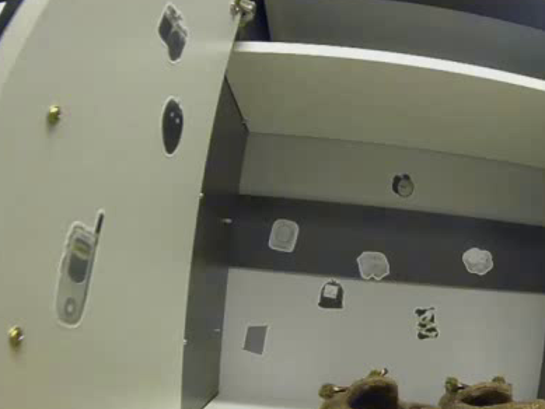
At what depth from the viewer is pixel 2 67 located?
0.141 meters

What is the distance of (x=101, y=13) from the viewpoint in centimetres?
19.3

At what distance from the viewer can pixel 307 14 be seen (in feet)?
2.044

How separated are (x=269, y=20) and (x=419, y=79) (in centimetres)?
29.9

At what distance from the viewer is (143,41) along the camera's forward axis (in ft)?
0.815

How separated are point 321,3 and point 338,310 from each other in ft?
1.689

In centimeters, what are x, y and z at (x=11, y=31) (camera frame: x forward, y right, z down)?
(14.6, -10.6, -8.2)

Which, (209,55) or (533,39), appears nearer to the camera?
(209,55)

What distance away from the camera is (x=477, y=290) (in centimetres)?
61.8

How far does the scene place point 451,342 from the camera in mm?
610

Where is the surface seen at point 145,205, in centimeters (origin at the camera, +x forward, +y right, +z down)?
(28.6, -8.3, -0.1)

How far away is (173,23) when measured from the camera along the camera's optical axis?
287 millimetres

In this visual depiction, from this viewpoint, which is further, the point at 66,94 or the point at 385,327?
the point at 385,327

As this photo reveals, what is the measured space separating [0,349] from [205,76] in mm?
311

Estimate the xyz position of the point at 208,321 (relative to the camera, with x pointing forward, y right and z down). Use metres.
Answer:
(0.547, -0.085, 0.165)

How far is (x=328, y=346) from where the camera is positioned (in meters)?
0.632

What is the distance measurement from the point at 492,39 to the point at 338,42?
24.4 centimetres

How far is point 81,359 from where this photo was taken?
0.203 m

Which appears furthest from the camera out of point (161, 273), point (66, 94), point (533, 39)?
point (533, 39)

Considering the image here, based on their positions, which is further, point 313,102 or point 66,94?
point 313,102

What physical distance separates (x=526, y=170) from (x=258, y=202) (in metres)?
0.431

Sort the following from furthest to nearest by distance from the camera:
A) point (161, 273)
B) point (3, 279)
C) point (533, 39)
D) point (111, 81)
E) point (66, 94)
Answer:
1. point (533, 39)
2. point (161, 273)
3. point (111, 81)
4. point (66, 94)
5. point (3, 279)

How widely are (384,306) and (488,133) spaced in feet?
1.065
